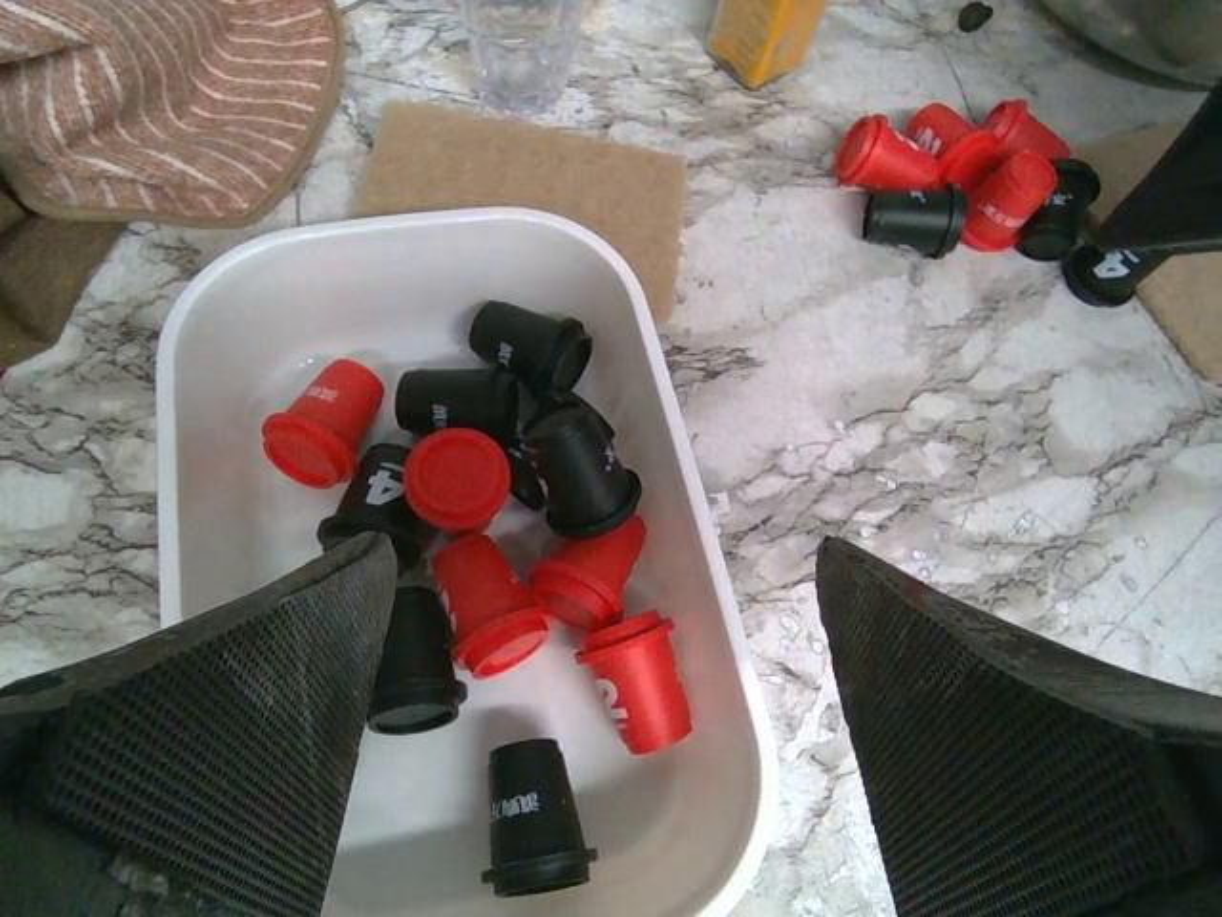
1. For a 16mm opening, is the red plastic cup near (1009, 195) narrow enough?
no
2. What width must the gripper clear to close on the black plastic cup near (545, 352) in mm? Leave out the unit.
27
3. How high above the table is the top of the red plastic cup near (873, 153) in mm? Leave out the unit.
33
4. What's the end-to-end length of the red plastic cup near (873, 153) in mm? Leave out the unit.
43
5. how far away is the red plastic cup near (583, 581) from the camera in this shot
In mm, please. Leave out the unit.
253
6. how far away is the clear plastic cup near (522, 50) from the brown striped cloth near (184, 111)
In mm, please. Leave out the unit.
160
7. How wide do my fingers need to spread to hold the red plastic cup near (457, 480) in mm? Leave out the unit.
35
